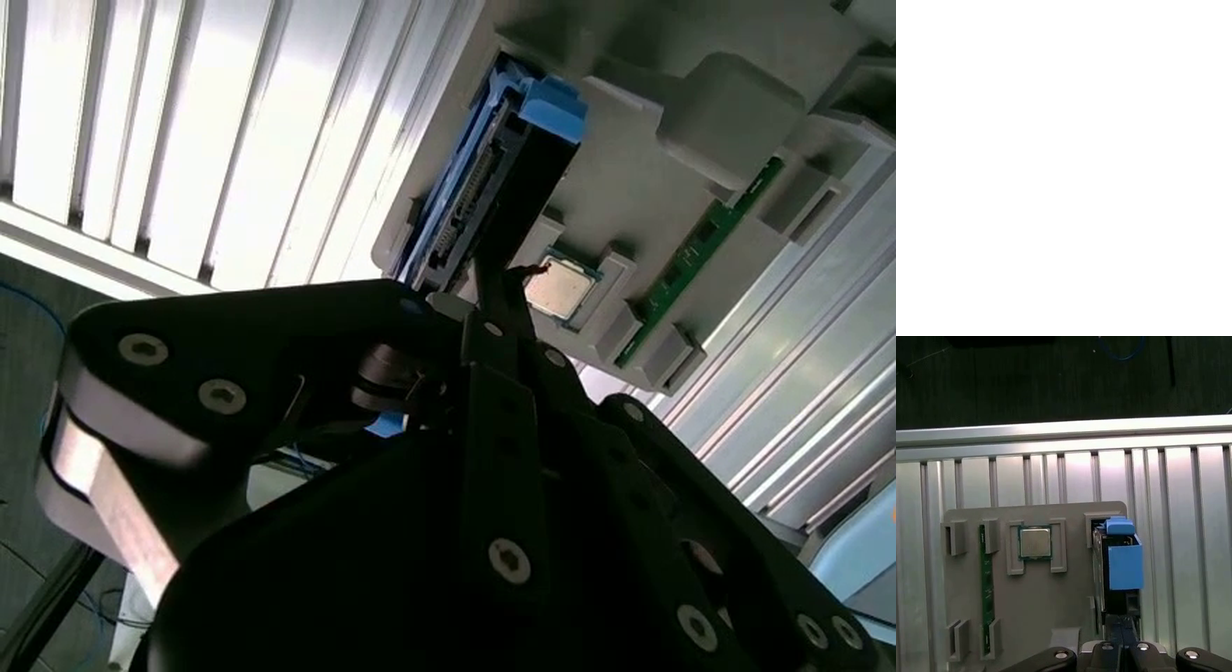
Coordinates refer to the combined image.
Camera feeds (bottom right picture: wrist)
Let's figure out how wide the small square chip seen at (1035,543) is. 1.3 inches
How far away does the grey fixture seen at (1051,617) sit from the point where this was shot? 12.2 inches
